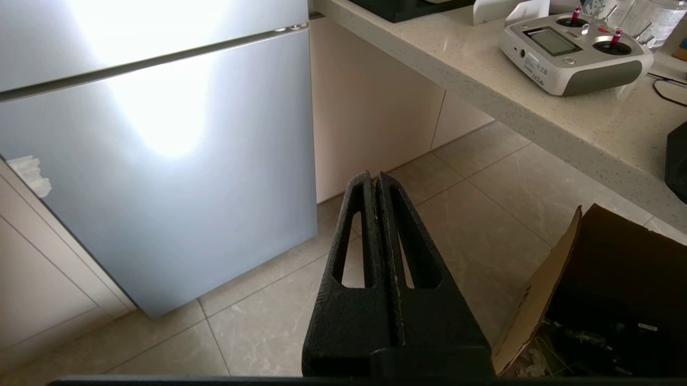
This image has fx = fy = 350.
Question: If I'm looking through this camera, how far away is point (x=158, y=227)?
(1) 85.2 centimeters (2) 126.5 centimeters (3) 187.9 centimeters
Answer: (1) 85.2 centimeters

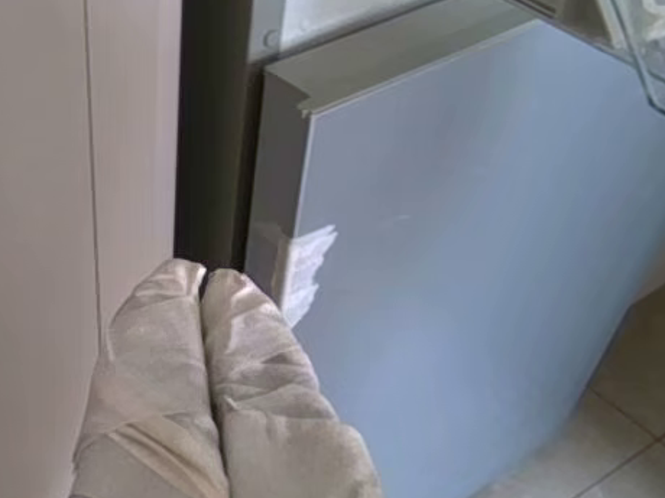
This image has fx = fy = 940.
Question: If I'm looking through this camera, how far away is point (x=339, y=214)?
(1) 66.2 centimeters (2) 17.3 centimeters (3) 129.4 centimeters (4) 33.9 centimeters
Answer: (1) 66.2 centimeters

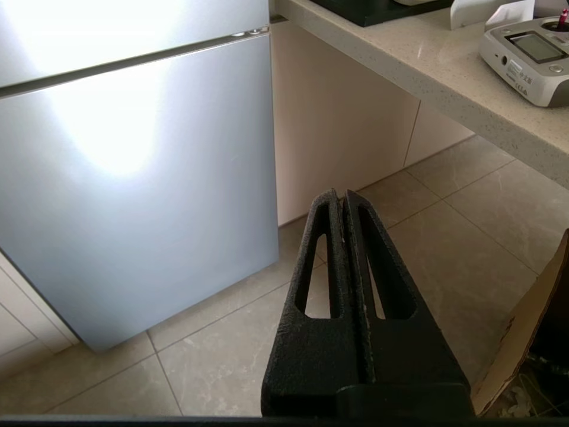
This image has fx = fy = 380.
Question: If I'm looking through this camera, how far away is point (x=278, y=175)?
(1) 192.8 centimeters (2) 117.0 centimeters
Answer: (2) 117.0 centimeters

